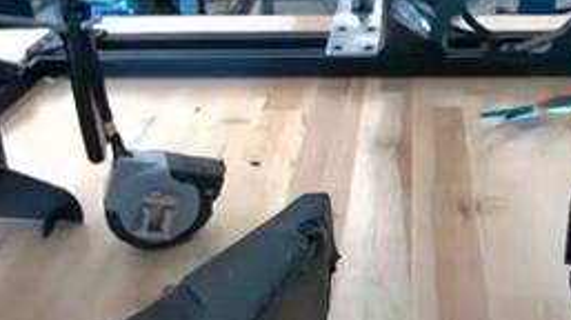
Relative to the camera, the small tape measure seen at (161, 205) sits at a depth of 451 mm.
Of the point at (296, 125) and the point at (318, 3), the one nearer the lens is the point at (296, 125).
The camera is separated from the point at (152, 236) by 458 mm.
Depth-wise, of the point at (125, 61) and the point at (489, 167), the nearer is the point at (489, 167).
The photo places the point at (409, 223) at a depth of 473 mm.
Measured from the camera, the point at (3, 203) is 509 mm away.
